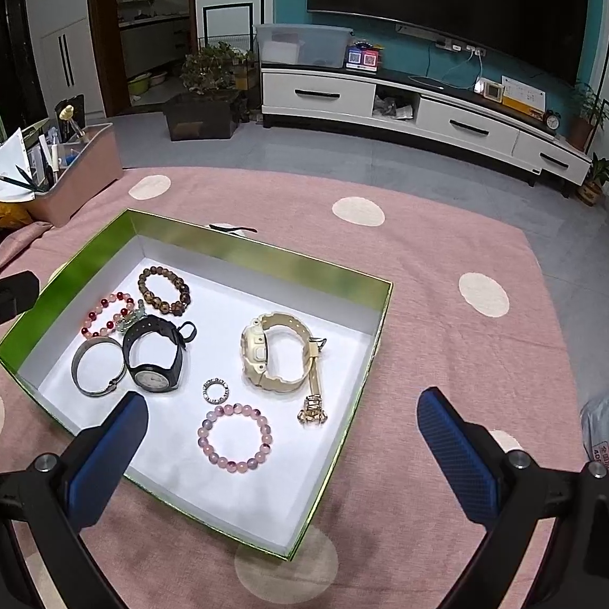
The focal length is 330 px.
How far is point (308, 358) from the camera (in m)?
0.260
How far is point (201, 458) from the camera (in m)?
0.221
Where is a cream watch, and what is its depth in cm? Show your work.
Location: (255, 343)
Edge pixels: (244, 368), (317, 367)
Apparent size = √((317 - 244)² + (368 - 367)²) = 73 px
Physical size ≈ 5.8 cm
Distance from the camera = focal length · physical size / apparent size = 330 · 5.8 / 73 = 26.2 cm
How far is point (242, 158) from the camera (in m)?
1.450
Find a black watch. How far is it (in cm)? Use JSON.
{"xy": [158, 379], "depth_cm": 24.2}
